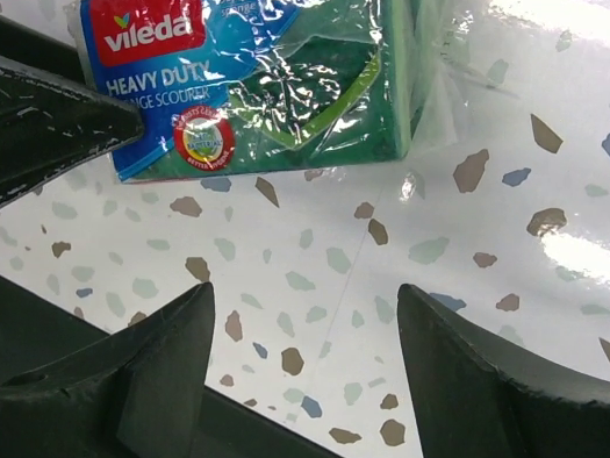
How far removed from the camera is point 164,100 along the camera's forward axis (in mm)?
172

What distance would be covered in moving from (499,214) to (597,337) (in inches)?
2.86

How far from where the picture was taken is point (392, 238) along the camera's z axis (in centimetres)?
22.4

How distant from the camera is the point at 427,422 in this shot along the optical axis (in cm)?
11.1

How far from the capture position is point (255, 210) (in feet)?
0.811

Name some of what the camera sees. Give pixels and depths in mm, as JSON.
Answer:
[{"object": "pack", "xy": [265, 59], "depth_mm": 153}]

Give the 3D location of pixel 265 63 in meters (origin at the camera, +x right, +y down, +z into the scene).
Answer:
(-0.013, -0.055, 0.153)

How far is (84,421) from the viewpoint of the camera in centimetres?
6.3

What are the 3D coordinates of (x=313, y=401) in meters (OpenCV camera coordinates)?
(0.005, 0.104, 0.271)

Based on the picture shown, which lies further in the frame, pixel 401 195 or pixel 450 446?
pixel 401 195

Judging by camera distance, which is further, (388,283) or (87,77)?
(388,283)

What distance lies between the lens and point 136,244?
284 mm

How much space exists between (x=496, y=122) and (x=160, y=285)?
21.1 centimetres

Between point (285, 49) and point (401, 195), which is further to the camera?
point (401, 195)

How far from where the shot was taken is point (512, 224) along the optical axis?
0.664 feet

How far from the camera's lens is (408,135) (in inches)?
6.23

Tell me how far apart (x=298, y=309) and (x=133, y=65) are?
148 mm

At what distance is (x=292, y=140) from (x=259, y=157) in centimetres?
1.5
